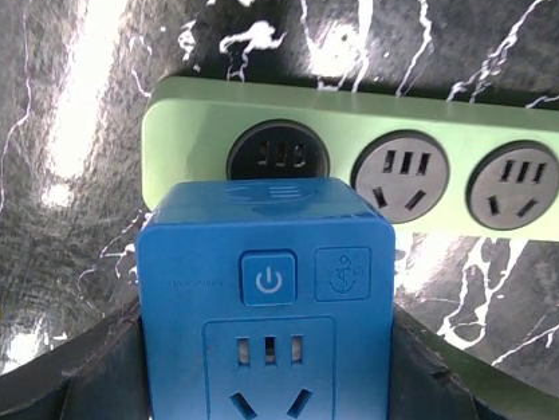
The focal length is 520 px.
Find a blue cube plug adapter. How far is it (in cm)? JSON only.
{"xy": [266, 313], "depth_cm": 12.0}
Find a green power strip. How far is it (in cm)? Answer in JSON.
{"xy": [518, 184], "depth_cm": 19.5}
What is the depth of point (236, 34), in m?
0.189
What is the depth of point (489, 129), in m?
0.185
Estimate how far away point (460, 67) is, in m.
0.202
